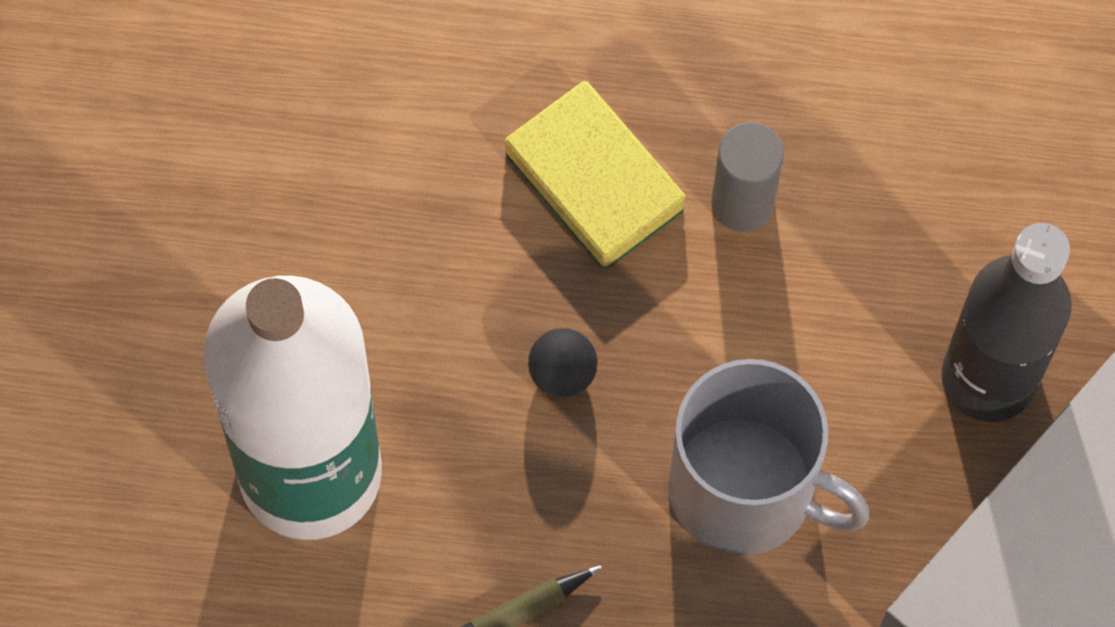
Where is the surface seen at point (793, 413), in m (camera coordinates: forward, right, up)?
(2.044, 0.141, -0.060)

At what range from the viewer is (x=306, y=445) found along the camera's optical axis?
1.889m

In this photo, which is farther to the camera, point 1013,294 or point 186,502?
point 186,502

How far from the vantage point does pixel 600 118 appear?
7.010ft

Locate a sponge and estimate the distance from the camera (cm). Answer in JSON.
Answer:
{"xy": [595, 175], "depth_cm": 212.4}

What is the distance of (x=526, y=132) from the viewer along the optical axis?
6.998 feet

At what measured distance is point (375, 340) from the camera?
2.115 meters

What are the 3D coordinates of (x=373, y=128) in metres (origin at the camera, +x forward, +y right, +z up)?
(2.161, -0.117, 0.117)

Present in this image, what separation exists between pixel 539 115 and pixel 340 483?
0.295m

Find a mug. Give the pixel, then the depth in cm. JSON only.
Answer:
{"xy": [753, 456], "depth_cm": 208.9}

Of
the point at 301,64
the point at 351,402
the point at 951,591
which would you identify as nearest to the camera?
the point at 351,402

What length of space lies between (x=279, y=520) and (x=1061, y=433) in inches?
18.56

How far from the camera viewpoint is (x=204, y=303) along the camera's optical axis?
2122 mm

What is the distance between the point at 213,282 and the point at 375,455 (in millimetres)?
179

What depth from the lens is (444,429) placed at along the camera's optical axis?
2097 mm

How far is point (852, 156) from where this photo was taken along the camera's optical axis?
84.94 inches

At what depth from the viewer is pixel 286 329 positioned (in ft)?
5.873

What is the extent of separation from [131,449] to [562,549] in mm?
272

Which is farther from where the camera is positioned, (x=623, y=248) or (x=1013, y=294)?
(x=623, y=248)
